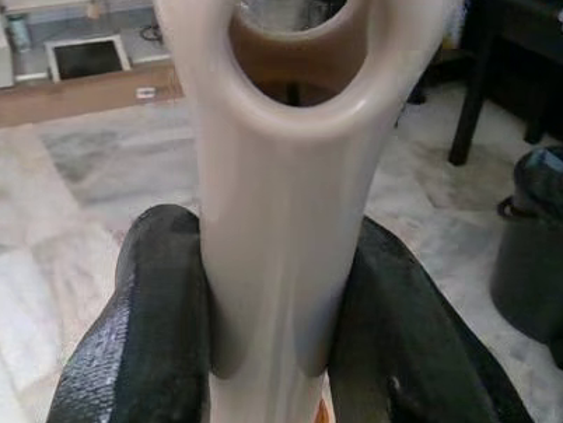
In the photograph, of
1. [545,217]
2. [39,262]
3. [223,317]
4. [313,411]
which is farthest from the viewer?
[39,262]

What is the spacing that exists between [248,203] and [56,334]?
1.03 m

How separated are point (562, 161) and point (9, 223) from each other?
1.09 m

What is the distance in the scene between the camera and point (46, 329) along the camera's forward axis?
993 mm

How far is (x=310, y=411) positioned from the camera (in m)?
0.11

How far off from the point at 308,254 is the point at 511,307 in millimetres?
1063

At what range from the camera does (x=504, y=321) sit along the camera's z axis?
107.4 cm

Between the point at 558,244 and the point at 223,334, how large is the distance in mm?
935

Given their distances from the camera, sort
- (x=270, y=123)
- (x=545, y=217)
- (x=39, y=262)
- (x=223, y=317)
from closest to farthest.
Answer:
(x=270, y=123) → (x=223, y=317) → (x=545, y=217) → (x=39, y=262)

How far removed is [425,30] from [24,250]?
121.7 centimetres

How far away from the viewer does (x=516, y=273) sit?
3.321 ft

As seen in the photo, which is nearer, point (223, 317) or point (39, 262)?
point (223, 317)

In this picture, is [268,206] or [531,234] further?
[531,234]

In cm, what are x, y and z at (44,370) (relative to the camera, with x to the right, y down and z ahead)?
(-39.8, 26.8, 92.9)

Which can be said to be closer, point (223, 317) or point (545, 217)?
point (223, 317)

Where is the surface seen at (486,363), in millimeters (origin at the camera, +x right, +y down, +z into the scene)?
(25, 19, 75)

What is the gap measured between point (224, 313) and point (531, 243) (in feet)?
3.16

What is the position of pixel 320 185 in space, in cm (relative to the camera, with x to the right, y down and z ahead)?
(0.4, -0.3, 6.5)

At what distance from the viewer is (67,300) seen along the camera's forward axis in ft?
3.44

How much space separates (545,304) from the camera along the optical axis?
0.99 m

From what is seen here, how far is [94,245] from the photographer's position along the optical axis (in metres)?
1.17

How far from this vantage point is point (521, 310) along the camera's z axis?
1.03 metres

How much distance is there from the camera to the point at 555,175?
1.00 m
